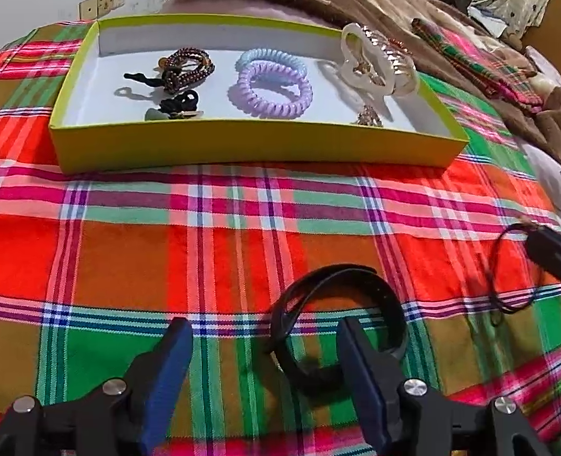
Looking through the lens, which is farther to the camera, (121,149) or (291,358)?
(121,149)

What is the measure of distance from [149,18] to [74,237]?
0.638 ft

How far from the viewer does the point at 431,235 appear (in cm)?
18.9

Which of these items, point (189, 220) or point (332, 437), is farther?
point (189, 220)

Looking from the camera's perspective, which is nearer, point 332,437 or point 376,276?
point 332,437

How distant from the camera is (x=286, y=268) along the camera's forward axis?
0.151m

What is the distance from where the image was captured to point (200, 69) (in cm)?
21.0

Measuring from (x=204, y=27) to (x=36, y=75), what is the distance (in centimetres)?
14.7

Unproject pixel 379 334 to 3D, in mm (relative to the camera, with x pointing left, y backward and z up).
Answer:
(-48, -144, -50)

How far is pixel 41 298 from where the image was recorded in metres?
0.109

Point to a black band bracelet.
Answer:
(346, 269)

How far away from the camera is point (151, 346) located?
0.115 m

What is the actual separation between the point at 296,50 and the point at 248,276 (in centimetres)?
22.9

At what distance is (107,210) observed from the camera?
140mm

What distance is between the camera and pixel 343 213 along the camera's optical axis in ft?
0.586

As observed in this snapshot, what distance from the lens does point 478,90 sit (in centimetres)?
48.7

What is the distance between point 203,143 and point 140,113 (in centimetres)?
6.3

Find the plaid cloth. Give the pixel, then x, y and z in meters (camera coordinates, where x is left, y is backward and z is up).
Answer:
(4, 257), at (0.129, -0.110, -0.012)

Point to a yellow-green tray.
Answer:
(257, 141)

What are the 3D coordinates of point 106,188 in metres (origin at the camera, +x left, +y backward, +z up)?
(0.087, -0.145, 0.021)
